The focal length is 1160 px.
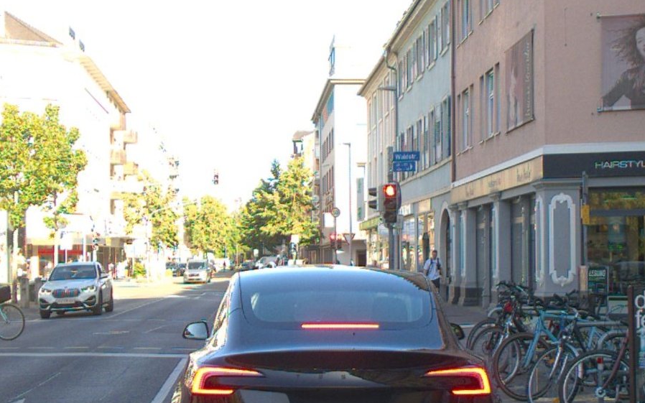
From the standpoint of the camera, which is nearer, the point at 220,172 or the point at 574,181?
the point at 574,181

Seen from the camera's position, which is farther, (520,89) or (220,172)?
(220,172)

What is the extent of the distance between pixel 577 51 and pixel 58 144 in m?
31.5

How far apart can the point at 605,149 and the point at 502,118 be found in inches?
229

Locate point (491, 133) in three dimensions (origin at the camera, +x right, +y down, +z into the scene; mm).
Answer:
(5004, -1892, 34635)

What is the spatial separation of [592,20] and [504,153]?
18.5 feet

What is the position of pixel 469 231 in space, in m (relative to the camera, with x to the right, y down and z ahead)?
(4.73, 0.94, 37.51)

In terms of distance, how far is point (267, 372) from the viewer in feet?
18.9

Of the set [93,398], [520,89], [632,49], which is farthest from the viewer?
[520,89]

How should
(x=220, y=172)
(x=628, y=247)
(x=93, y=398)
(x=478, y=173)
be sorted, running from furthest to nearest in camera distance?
(x=220, y=172) > (x=478, y=173) > (x=628, y=247) > (x=93, y=398)

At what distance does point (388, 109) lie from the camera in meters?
60.3

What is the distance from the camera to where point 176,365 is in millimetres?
16670

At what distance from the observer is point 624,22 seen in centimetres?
2720

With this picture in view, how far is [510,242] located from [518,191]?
2409 mm

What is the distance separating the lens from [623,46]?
27.2m

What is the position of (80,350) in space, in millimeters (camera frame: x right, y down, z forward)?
(-4120, 2412, 19518)

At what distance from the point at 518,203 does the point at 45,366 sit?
61.0 ft

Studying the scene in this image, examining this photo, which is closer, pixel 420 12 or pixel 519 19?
pixel 519 19

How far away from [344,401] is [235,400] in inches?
22.0

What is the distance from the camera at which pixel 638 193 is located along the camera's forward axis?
1097 inches

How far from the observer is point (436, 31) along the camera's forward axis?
4407cm

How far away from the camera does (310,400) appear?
5705 mm

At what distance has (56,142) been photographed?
147 feet
